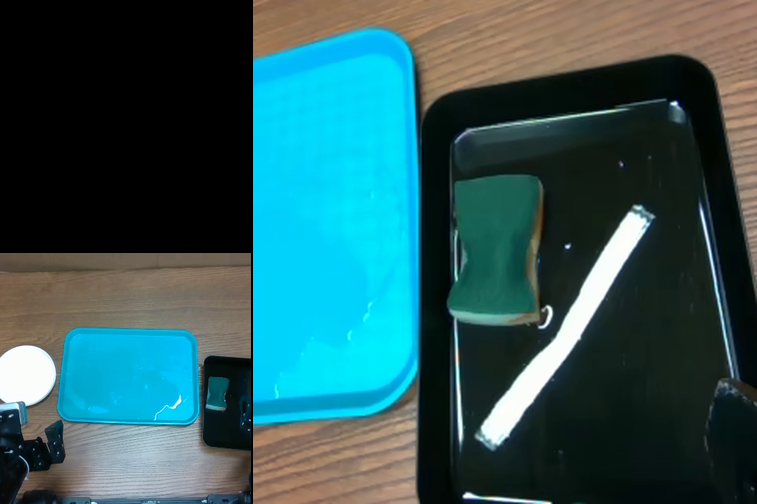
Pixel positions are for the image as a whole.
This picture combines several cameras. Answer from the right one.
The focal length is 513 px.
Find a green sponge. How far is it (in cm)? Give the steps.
Location: (496, 246)
Edge pixels: (494, 325), (496, 175)
Size in the image = √((496 − 494)² + (325 − 175)²) = 150 px
True size ≈ 9.5 cm
Distance = focal length × true size / size in the image = 513 × 9.5 / 150 = 32.5 cm
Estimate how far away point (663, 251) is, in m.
0.316
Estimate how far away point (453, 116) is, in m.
0.367
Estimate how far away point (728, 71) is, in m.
0.342
